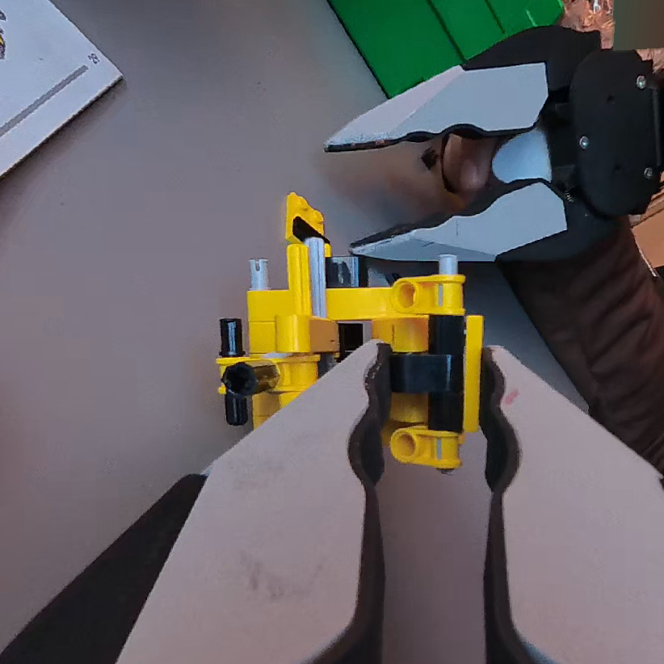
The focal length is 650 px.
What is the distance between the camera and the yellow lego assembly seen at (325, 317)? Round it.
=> About 0.15 m from the camera.
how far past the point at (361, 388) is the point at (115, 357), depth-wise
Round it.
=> The point at (115, 357) sits 0.05 m further back.
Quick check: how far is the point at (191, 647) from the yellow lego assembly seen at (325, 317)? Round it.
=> 0.09 m or so.
